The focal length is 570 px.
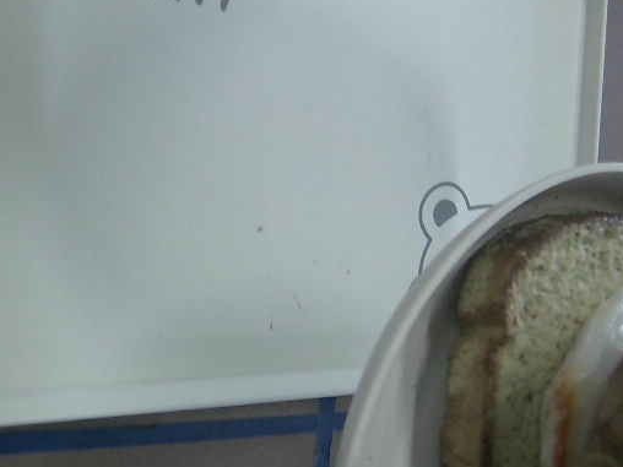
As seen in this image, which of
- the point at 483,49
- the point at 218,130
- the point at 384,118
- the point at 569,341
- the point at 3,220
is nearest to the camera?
the point at 569,341

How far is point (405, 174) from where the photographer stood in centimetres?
30.6

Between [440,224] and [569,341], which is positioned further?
[440,224]

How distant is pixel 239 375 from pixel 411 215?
0.12m

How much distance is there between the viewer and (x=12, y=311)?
22.9 cm

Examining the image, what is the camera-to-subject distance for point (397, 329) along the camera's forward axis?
16.4 centimetres

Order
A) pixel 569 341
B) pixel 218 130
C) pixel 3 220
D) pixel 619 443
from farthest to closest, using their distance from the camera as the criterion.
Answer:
pixel 218 130, pixel 3 220, pixel 569 341, pixel 619 443

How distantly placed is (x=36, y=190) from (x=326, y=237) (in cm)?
13.5

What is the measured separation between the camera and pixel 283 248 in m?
0.28

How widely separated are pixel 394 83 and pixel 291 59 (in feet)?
0.19

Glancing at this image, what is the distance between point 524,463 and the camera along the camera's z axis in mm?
170

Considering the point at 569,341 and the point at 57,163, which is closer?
the point at 569,341

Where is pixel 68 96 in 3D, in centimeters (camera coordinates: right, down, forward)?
(-10.2, -5.7, 23.4)

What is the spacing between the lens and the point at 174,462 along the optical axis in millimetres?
268

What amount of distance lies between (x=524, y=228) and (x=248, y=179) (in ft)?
0.43

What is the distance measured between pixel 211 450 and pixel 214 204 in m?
0.12

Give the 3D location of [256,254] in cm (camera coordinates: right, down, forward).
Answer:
(-2.6, 1.0, 27.2)

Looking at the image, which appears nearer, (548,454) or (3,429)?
(548,454)

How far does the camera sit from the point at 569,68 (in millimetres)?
353

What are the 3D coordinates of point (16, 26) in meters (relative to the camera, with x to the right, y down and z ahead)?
(-0.119, -0.084, 0.224)

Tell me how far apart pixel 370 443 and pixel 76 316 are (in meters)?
0.14

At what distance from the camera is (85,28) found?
9.27 inches

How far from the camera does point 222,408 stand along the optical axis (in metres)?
0.28
